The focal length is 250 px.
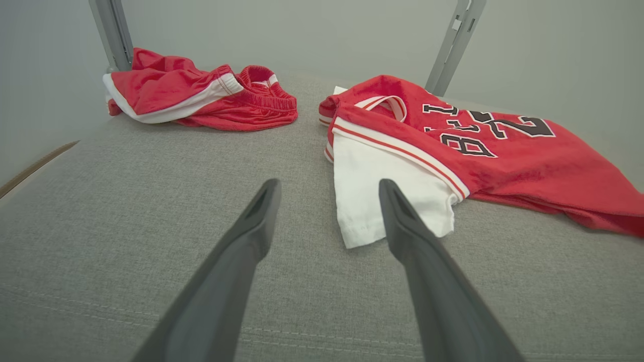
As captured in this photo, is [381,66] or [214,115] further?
[381,66]

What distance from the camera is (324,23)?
0.710 meters

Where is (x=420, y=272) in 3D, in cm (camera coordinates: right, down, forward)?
(2.8, 2.8, 6.9)

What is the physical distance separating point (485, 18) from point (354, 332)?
865 millimetres

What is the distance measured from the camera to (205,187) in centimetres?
23.3

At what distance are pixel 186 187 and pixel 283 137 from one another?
12.2cm

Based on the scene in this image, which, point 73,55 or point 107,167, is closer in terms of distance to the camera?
point 107,167

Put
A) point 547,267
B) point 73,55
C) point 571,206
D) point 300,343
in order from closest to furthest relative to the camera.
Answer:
1. point 300,343
2. point 547,267
3. point 571,206
4. point 73,55

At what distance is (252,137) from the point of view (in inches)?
11.61

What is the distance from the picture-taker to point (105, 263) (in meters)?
0.180

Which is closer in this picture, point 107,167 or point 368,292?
point 368,292

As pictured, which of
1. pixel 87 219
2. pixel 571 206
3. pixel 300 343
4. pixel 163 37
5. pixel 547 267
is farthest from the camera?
pixel 163 37

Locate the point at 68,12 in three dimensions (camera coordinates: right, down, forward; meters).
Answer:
(-0.583, -0.371, 0.523)

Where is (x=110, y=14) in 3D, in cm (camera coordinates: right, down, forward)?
(-59.3, -44.8, 65.5)

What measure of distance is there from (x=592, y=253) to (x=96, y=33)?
3.455ft

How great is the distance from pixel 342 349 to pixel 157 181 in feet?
0.715

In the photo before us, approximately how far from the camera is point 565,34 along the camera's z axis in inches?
26.38

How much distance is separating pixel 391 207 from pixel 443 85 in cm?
85.8

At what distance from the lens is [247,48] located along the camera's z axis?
76.5cm

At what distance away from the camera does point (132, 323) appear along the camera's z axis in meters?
0.170

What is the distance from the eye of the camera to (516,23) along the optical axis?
0.671m

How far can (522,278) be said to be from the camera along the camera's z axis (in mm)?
213

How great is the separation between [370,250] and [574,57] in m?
0.974
